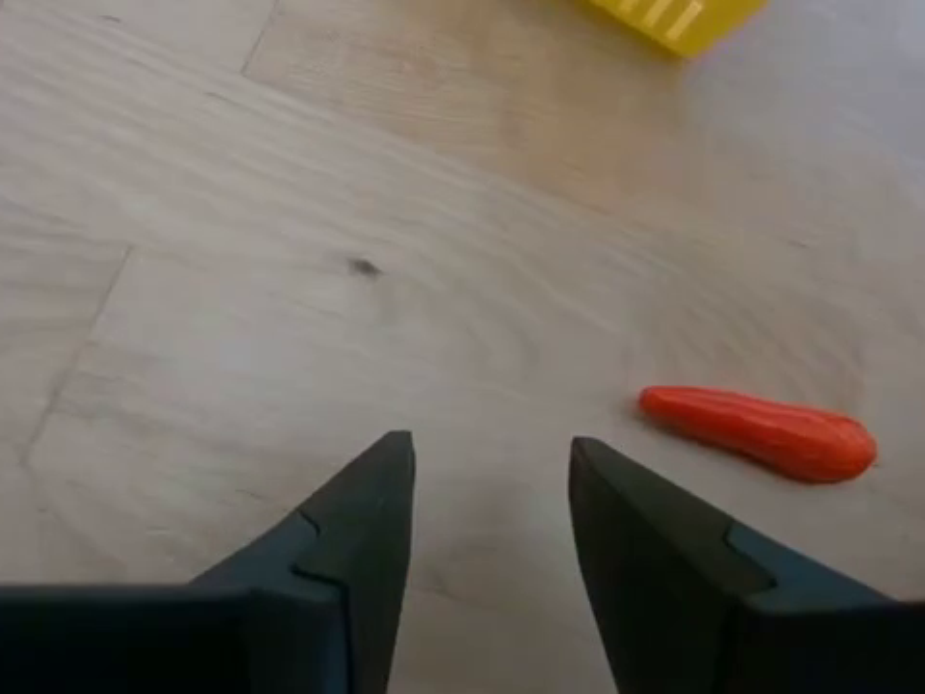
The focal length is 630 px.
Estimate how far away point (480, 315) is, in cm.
14.2
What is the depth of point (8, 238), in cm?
12.5
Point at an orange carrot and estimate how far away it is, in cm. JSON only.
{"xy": [806, 442], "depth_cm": 13.6}
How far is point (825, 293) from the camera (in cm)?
16.5
